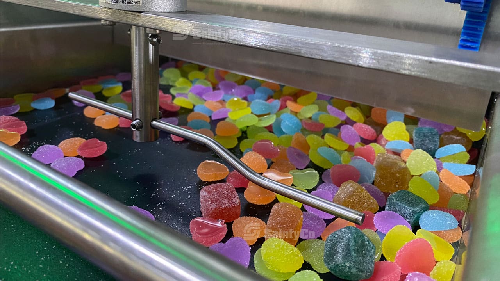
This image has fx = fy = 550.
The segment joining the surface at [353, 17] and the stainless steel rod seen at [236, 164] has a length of 13.3 cm.
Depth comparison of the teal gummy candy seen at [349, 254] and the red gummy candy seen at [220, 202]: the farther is the red gummy candy.
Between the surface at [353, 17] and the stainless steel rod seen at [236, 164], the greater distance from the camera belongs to the surface at [353, 17].
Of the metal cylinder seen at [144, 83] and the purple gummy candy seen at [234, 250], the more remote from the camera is the metal cylinder.
